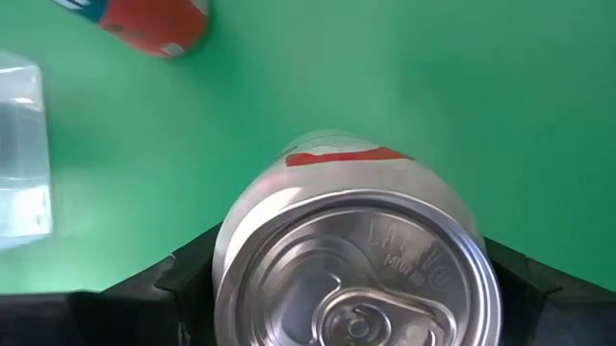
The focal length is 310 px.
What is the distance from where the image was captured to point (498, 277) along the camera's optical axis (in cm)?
6.5

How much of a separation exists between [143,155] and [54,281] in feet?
0.416

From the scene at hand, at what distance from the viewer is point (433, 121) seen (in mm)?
200

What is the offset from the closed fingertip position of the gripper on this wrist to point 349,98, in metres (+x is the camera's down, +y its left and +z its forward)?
(-0.071, -0.016, 0.098)

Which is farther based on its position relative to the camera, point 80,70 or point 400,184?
point 80,70

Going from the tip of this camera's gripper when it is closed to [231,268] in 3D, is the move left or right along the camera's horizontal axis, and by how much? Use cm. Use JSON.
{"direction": "left", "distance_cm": 2.6}

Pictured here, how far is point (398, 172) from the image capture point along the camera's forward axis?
66 mm

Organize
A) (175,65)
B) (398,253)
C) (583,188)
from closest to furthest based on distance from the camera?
1. (398,253)
2. (583,188)
3. (175,65)

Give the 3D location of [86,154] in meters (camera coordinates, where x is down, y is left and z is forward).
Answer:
(-0.017, 0.173, 0.238)

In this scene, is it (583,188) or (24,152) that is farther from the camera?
(24,152)

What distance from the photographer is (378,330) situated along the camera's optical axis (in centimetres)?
6.1

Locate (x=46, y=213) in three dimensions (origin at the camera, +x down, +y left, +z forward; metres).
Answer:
(0.030, 0.208, 0.243)

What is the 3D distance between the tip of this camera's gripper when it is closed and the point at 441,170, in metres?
0.118

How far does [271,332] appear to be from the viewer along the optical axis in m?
0.064

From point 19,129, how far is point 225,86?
169 millimetres

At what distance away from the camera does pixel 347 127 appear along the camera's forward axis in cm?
20.8

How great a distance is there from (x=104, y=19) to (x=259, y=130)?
10.5 centimetres

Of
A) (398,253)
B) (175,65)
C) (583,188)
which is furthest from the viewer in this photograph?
(175,65)

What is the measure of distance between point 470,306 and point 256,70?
197mm

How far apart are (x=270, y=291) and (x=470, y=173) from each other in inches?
6.87

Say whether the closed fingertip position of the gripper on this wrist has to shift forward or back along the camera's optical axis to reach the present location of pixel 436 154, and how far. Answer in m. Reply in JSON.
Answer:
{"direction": "forward", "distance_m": 0.090}

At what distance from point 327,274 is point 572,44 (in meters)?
0.224

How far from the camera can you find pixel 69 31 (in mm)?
239

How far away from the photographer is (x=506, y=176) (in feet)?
0.635

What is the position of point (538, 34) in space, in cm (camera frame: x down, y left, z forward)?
(-8.8, -14.1, 19.1)

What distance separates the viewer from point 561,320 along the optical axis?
1.64 inches

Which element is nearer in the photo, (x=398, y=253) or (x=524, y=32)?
(x=398, y=253)
